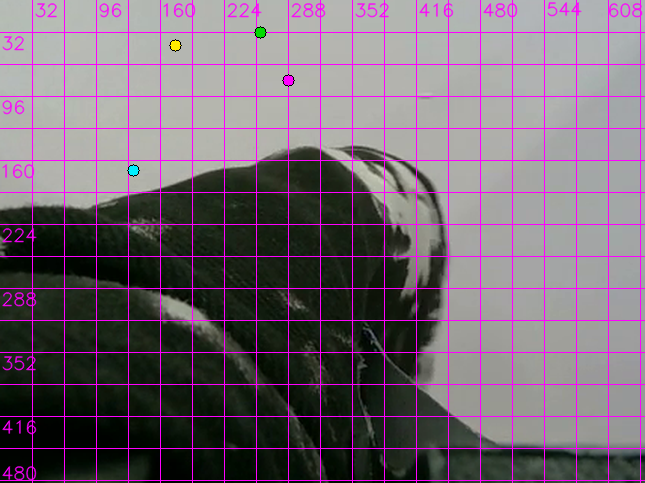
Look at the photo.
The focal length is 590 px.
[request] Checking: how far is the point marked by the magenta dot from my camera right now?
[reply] 66.2 centimeters
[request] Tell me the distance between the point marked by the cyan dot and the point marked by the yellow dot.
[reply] 15.8 centimeters
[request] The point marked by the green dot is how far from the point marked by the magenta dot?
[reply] 6.2 centimeters
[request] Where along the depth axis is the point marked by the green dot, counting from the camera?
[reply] 65.8 centimeters
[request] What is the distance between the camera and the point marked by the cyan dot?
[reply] 72.2 centimeters
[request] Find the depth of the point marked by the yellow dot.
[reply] 68.0 centimeters
